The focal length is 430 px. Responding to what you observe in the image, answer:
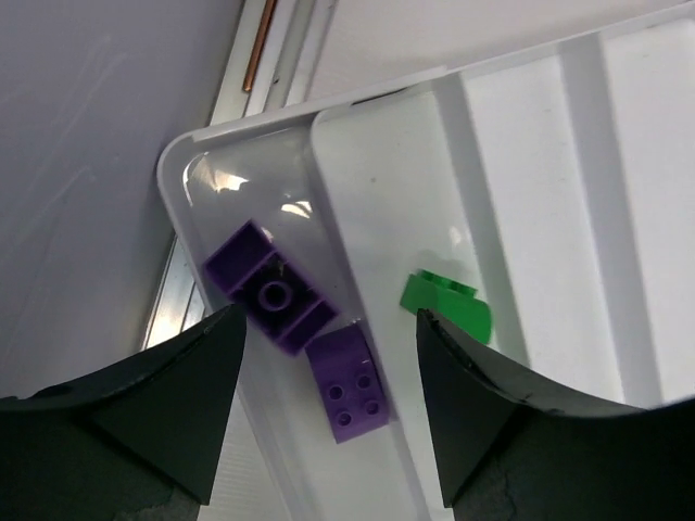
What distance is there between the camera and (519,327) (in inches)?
10.30

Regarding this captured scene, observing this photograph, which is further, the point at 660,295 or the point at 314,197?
the point at 660,295

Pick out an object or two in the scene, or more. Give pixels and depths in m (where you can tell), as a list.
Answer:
- green lego (447, 305)
- white tray (521, 217): 0.252 m

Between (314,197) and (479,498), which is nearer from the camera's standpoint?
(479,498)

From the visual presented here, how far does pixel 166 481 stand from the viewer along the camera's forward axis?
8.8 cm

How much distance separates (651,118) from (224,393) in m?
0.293

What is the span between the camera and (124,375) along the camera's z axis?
85mm

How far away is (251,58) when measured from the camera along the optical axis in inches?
8.44

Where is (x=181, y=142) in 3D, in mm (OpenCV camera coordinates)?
(-67, -49, 172)

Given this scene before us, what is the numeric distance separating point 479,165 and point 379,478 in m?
0.195

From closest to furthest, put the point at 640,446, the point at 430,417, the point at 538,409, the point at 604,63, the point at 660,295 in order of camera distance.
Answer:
the point at 640,446 → the point at 538,409 → the point at 430,417 → the point at 604,63 → the point at 660,295

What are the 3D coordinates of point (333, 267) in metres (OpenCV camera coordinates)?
(-0.007, 0.002, 0.232)

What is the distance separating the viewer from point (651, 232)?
27.2cm

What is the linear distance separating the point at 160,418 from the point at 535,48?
0.246m

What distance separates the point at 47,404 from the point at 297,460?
205 mm

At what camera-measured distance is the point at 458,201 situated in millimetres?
242

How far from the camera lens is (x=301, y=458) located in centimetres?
24.4

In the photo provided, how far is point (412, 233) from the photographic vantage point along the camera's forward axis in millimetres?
239
